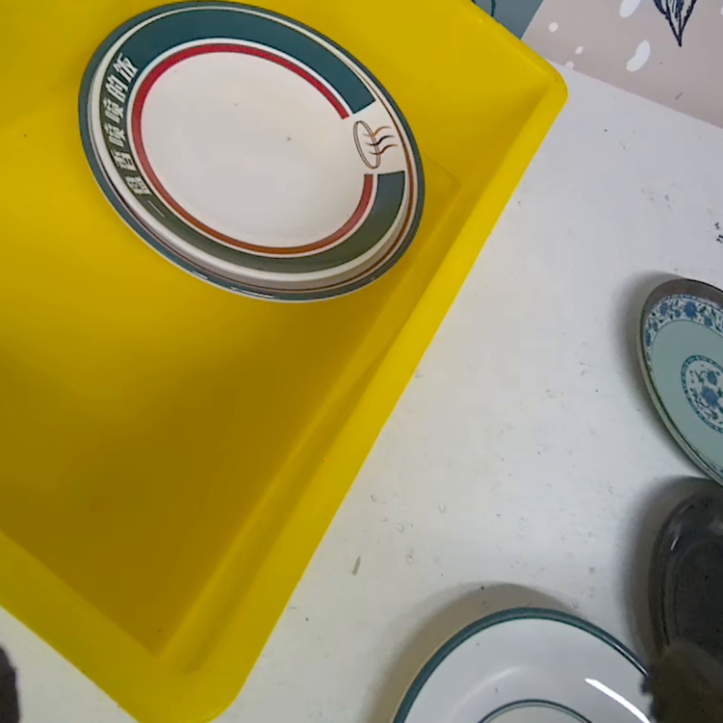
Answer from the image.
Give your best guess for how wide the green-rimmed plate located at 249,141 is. ~19.3 cm
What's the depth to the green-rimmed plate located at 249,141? ~37.9 cm
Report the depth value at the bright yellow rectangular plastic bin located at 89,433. ~28.6 cm
